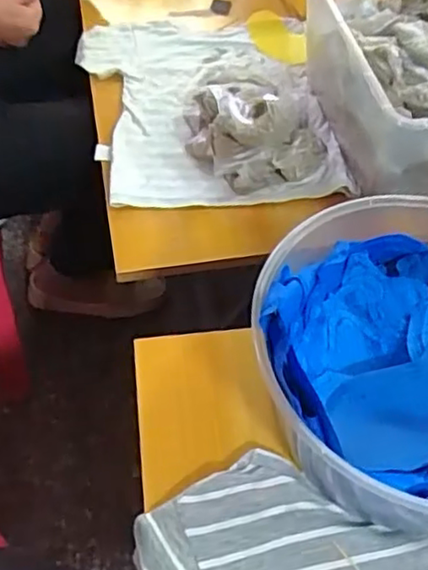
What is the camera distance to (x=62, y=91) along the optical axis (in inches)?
30.25

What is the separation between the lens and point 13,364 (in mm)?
1081

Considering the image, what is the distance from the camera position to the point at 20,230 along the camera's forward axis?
4.107ft

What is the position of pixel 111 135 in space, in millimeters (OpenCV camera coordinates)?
(-110, -163, 697)

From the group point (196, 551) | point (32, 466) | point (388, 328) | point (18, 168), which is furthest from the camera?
point (32, 466)

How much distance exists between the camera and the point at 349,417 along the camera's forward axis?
0.403 metres

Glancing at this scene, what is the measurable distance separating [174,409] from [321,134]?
0.377 m

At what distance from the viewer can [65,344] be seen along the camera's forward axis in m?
1.091

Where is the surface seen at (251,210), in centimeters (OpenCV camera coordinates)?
(3.9, -7.5, 63.7)

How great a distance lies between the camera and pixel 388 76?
0.598 m

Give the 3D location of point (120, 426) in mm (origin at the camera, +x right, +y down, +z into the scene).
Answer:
(-147, 224, 1038)

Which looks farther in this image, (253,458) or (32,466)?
(32,466)

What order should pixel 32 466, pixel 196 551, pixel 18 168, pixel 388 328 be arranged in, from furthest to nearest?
pixel 32 466, pixel 18 168, pixel 388 328, pixel 196 551

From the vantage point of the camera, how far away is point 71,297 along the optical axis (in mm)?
1103

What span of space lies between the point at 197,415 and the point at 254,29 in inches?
22.37

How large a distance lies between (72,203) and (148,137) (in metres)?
0.134

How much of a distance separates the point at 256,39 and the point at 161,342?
509 mm

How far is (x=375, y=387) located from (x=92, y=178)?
444 mm

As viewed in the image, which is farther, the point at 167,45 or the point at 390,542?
the point at 167,45

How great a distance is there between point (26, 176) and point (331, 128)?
13.75 inches

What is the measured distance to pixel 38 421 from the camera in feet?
3.433

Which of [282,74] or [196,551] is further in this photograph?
[282,74]

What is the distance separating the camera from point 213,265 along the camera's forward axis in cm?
59.7
